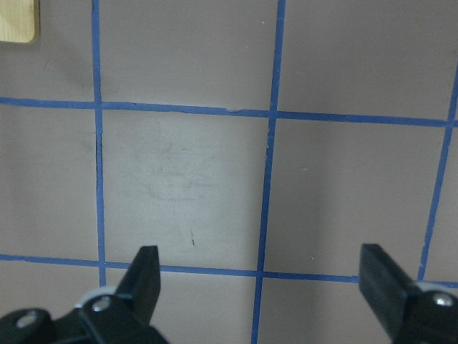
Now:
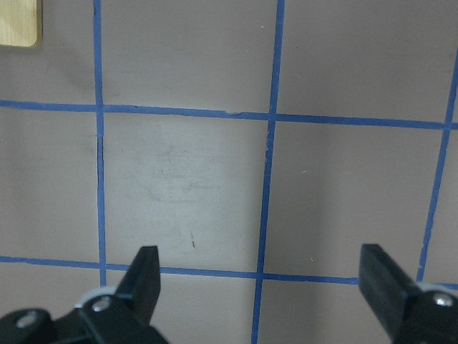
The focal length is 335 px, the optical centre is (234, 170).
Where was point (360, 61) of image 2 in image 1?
[362, 57]
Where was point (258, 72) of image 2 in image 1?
[259, 68]
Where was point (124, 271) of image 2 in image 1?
[123, 269]
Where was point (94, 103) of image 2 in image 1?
[92, 100]
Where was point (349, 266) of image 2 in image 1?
[349, 265]
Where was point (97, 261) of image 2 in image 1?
[97, 259]
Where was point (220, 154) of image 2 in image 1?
[220, 152]
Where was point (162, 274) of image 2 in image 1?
[162, 272]
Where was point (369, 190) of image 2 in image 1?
[370, 188]
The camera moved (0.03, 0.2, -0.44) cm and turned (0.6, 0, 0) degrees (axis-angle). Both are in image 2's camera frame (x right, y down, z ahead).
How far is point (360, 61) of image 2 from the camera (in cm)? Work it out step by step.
Match in image 1: (362, 57)
Lens distortion: small
Without the rotation = (362, 57) rotated by (-0.6, 0, 0) degrees = (362, 61)
Shift in x = 362 − 360 = 2 px, too small to triangulate
Depth ≈ 44.4 cm
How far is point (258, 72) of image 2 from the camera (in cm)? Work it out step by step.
Match in image 1: (259, 68)
Lens distortion: small
Without the rotation = (259, 68) rotated by (-0.6, 0, 0) degrees = (259, 72)
Shift in x = 259 − 258 = 1 px, too small to triangulate
Depth ≈ 44.9 cm
